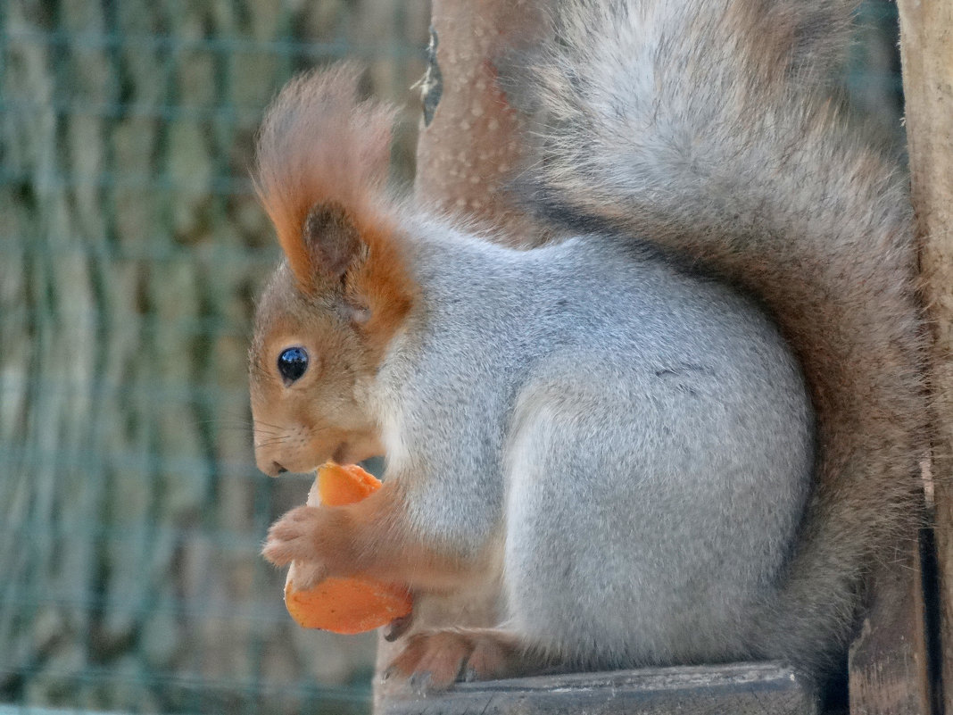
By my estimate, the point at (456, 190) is 65 centimeters from the camera.
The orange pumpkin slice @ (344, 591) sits 54 centimeters from the camera.
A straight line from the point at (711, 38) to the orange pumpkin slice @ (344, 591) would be 20 centimeters long.
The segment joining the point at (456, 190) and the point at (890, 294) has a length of 19 centimeters.
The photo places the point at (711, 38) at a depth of 53 centimeters.
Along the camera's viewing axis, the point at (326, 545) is 53 centimeters out.
